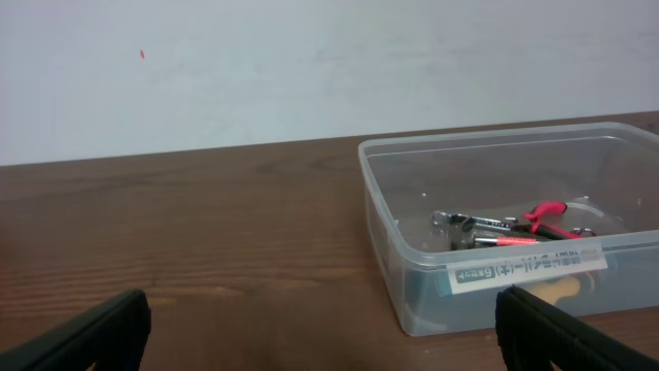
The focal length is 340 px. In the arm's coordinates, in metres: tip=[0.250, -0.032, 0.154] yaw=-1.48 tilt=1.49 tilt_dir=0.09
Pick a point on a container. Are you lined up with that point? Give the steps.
Container: at (484, 174)
Spot straight below the gripper: below the image
Gap right in the image ≈ 0.177 m
Gap up in the image ≈ 0.283 m
Image right, in the arm's axes = (cos(yaw), sin(yaw)) = (cos(-1.48), sin(-1.48)) = (0.091, -0.996)
Image up, in the arm's axes = (-sin(yaw), cos(yaw)) = (0.996, 0.091)
Move = gap right × image right + gap up × image up = 0.177 × (0.091, -0.996) + 0.283 × (0.996, 0.091) = (0.298, -0.151) m
Goal = tip + move = (0.250, -0.032) + (0.298, -0.151) = (0.548, -0.183) m
Length of the move = √(0.298² + (-0.151)²) = 0.334 m
Lined up (within 0.02 m)? 0.334 ≥ 0.02, so no
